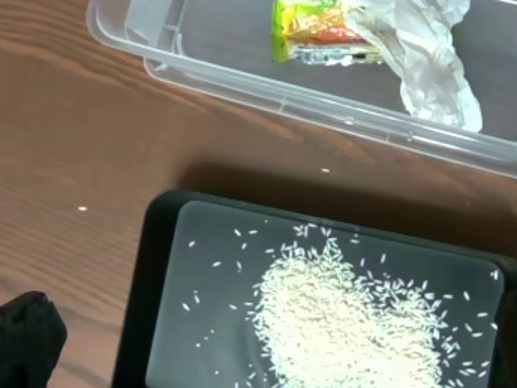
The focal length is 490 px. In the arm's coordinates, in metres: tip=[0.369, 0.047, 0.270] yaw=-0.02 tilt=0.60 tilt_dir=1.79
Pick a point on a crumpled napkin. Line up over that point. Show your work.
Crumpled napkin: pixel (427, 45)
Going straight down, the gripper lands at: (328, 234)
Error right in the picture ≈ 0.068 m
Error up in the picture ≈ 0.125 m
Picture right, in the arm's axes = (cos(yaw), sin(yaw)) = (cos(-0.02), sin(-0.02)) = (1.000, -0.020)
Picture up, in the arm's axes = (-sin(yaw), cos(yaw)) = (0.020, 1.000)
Move = error right × picture right + error up × picture up = 0.068 × (1.000, -0.020) + 0.125 × (0.020, 1.000) = (0.071, 0.124) m
Target = tip + move = (0.369, 0.047) + (0.071, 0.124) = (0.440, 0.171) m
Distance to move = √(0.071² + 0.124²) = 0.143 m
Lined up before moving (within 0.02 m)? 0.143 ≥ 0.02, so no
